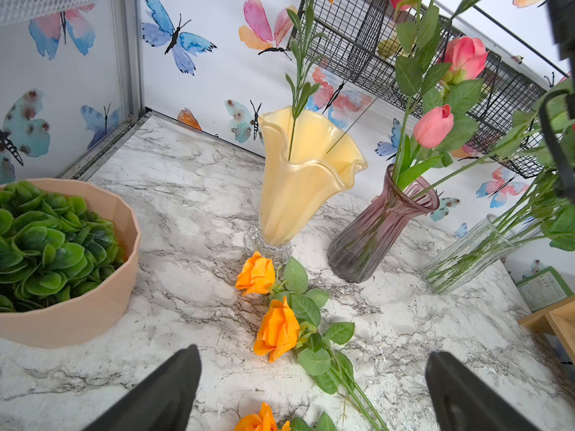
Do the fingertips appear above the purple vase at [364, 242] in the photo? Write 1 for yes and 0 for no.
0
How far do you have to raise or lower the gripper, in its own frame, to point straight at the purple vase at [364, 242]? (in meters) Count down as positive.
0.134
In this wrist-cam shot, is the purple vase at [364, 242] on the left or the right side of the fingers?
right
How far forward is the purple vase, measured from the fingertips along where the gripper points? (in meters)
0.306
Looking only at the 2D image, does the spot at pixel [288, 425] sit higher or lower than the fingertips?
lower
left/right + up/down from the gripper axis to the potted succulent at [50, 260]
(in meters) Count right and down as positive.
-0.221, 0.032
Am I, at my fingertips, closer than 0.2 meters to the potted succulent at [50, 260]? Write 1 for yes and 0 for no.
0
